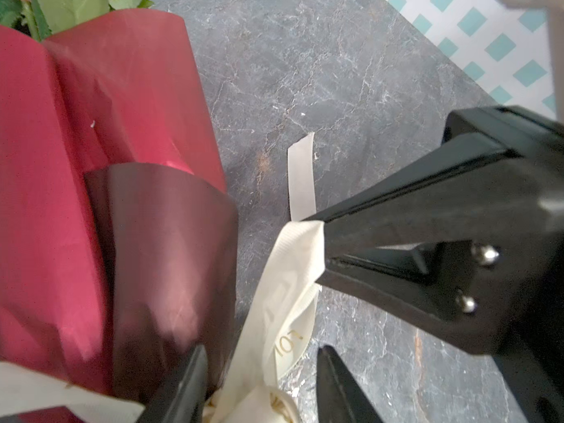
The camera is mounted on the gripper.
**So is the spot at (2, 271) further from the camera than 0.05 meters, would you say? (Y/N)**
Y

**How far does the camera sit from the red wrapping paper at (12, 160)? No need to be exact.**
0.11 meters

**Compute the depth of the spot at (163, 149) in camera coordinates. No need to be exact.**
0.12 meters

